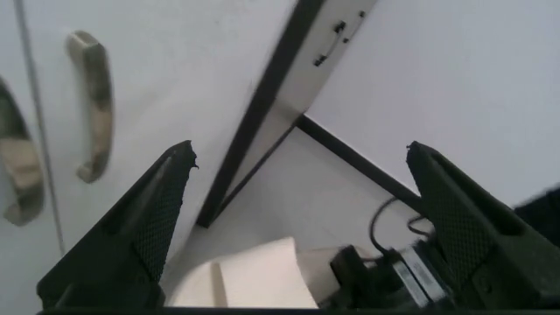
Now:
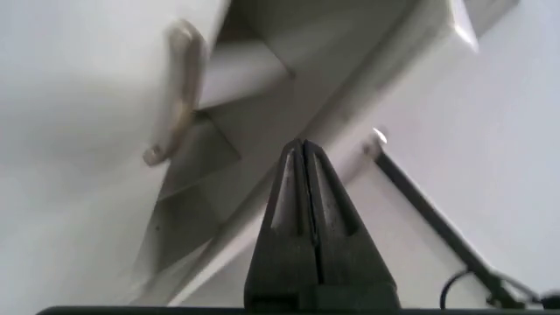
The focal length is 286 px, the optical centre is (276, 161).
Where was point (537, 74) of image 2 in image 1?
[429, 27]
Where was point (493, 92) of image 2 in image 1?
[398, 50]
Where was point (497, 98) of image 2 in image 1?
[403, 55]
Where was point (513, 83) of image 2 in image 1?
[412, 39]
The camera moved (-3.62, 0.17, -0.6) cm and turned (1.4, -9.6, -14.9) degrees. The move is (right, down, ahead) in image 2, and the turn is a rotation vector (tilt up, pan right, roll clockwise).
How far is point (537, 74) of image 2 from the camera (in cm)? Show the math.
Same point in image 1: (429, 27)
Lens distortion: too large to triangulate
Estimated depth ≈ 81.5 cm
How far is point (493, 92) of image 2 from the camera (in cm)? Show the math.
Same point in image 1: (398, 50)
Lens distortion: small
Without the rotation = (398, 50) rotated by (-1.4, 9.6, 14.9) degrees = (485, 92)
Shift in x = 485 - 493 = -8 px, too small to triangulate
Estimated depth ≈ 89.6 cm
